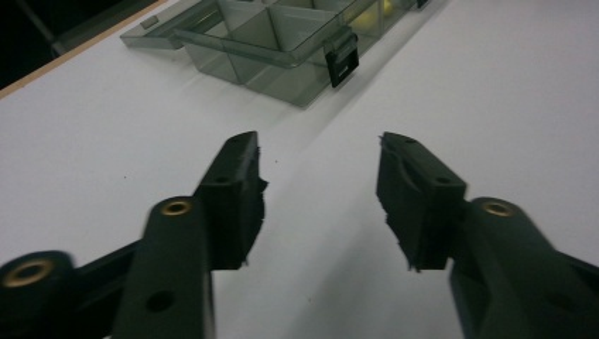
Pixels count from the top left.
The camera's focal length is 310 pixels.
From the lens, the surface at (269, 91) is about 21 cm away.
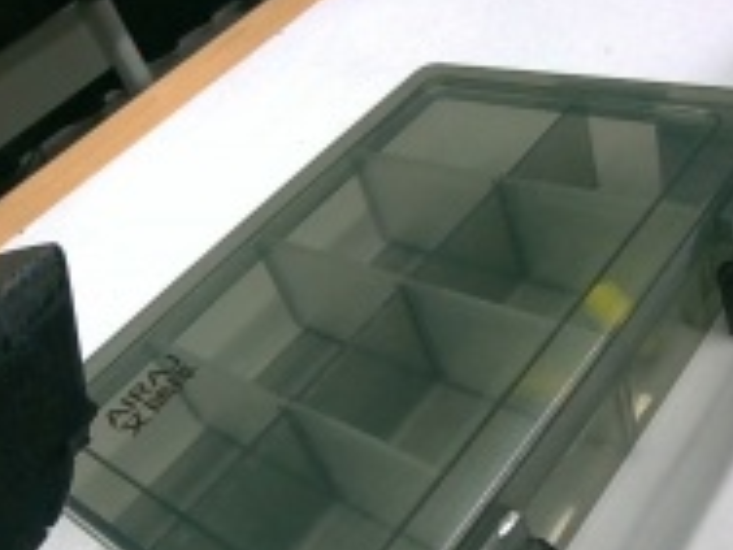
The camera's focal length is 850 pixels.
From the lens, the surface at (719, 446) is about 21 cm away.
